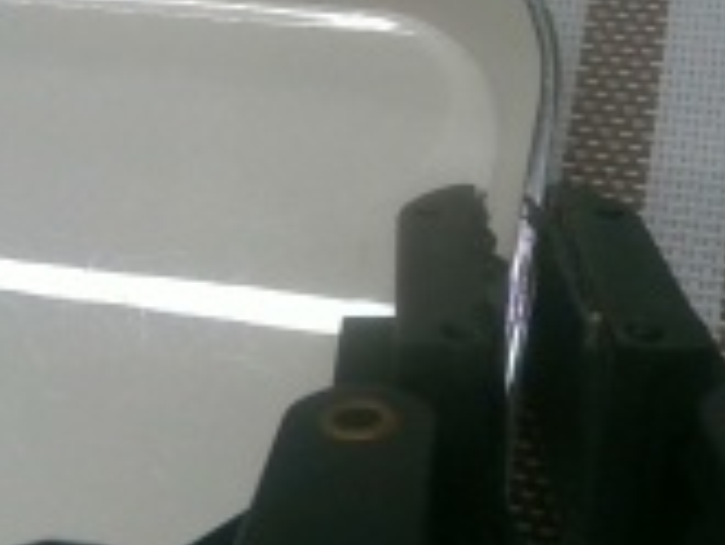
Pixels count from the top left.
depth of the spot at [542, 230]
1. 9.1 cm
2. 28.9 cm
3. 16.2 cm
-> 1. 9.1 cm
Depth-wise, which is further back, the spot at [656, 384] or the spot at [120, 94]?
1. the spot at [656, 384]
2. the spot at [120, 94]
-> 2. the spot at [120, 94]
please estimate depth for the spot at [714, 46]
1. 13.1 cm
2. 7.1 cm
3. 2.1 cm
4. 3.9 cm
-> 1. 13.1 cm
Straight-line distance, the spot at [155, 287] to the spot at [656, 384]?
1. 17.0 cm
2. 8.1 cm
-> 2. 8.1 cm
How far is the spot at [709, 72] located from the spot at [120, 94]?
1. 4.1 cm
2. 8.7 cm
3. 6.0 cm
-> 2. 8.7 cm
